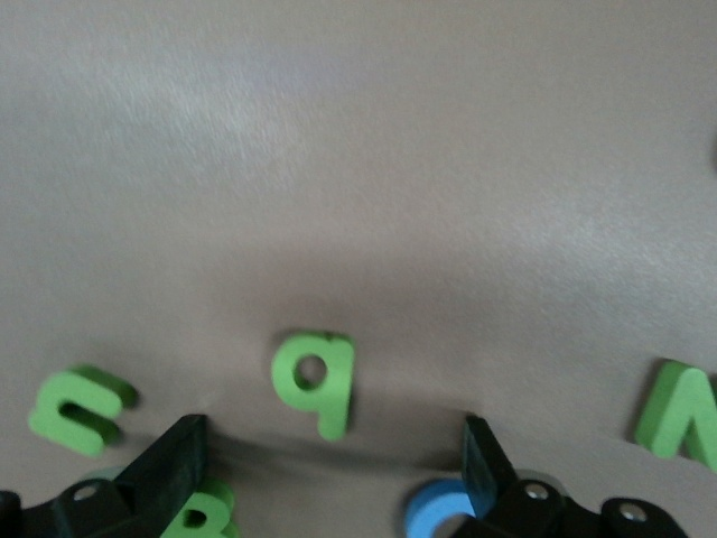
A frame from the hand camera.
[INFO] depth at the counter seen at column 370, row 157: 0.132 metres
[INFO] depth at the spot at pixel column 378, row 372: 0.142 metres
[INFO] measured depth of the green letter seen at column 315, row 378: 0.142 metres
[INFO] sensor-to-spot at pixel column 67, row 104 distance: 0.127 metres
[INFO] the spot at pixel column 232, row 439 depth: 0.144 metres
